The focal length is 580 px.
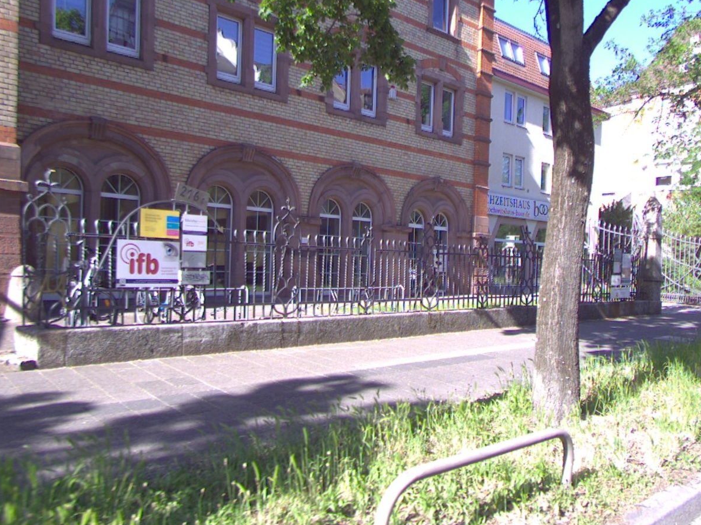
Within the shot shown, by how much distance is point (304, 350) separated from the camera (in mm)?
7332

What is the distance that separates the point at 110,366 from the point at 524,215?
26838 millimetres

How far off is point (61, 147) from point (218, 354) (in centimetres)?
705

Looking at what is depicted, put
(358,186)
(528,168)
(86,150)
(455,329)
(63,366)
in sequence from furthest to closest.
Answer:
(528,168) → (358,186) → (86,150) → (455,329) → (63,366)

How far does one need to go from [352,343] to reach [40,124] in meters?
7.58

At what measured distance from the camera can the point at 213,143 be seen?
13476mm

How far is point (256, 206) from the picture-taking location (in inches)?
574

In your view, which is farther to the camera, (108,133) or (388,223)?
(388,223)

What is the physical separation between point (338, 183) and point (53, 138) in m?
7.22

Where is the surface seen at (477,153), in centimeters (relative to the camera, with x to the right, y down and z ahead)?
(424, -352, 1965)

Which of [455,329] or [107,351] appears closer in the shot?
[107,351]

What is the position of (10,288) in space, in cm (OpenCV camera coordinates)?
(-519, 38, 888)

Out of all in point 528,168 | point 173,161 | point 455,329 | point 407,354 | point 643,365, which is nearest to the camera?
point 643,365

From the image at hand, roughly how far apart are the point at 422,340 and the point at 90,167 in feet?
25.3

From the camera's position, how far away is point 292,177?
14.9 metres

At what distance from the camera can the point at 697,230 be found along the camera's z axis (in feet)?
75.5

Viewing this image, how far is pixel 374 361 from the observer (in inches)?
267

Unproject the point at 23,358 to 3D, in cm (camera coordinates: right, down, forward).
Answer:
(-317, 90, 562)

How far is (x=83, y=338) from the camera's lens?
599 cm

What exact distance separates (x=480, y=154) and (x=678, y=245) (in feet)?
31.8

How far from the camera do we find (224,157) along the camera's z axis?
44.7 feet

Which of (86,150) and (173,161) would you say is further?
(173,161)

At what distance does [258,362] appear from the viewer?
21.3ft
